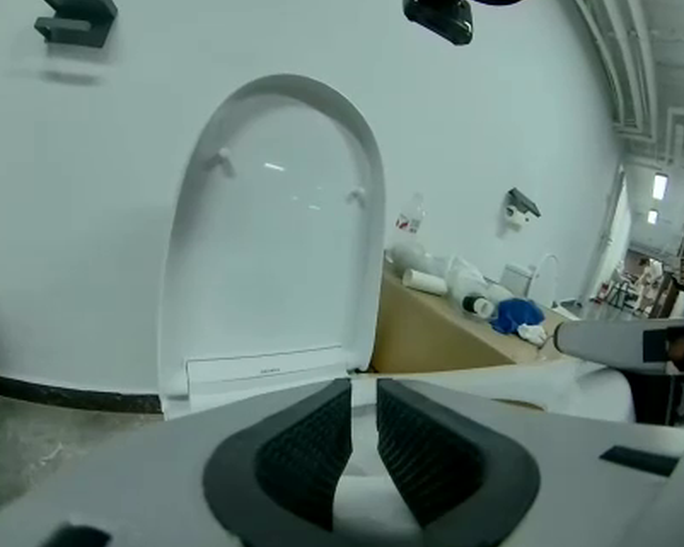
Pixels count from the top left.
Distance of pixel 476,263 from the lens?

112 cm

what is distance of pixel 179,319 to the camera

36 cm

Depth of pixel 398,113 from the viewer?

69 cm

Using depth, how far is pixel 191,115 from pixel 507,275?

123 cm

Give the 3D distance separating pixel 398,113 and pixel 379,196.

40 cm

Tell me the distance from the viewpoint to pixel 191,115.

48 cm

